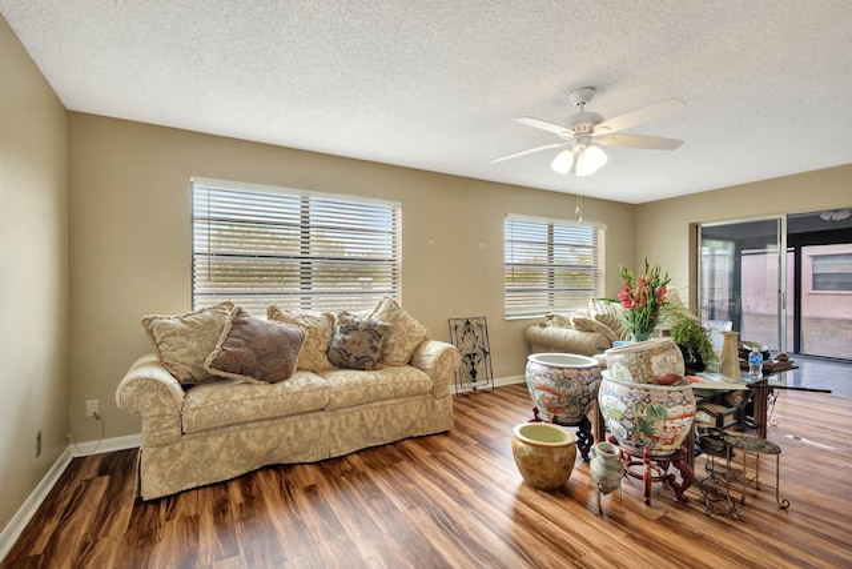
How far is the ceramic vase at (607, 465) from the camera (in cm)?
208.4
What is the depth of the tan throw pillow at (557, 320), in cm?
494.5
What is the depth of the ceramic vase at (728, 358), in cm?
251.8
